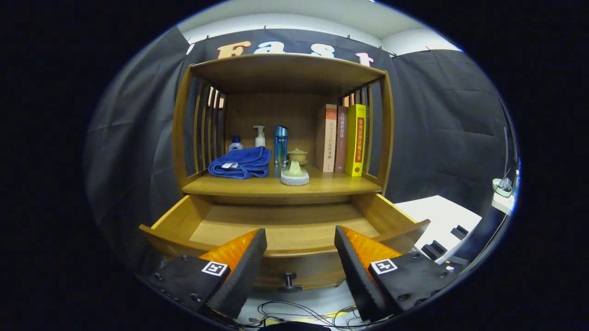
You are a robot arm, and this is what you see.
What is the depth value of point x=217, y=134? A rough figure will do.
approximately 54 centimetres
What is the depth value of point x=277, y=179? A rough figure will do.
approximately 42 centimetres
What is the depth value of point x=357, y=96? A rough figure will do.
approximately 48 centimetres
